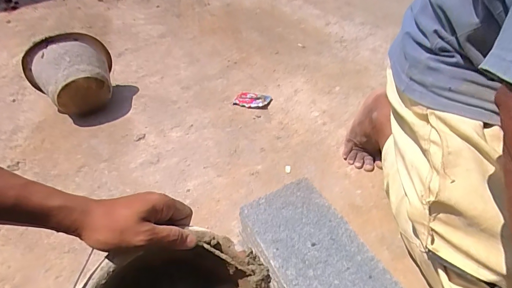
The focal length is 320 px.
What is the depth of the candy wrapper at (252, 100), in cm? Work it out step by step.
Edge pixels: (234, 98), (269, 102)
Real size ≈ 11.5 cm
Size in the image = √((269 − 234)² + (102 − 98)²) = 35 px
Depth = focal length × real size ÷ size in the image = 320 × 11.5 ÷ 35 = 105.1 cm
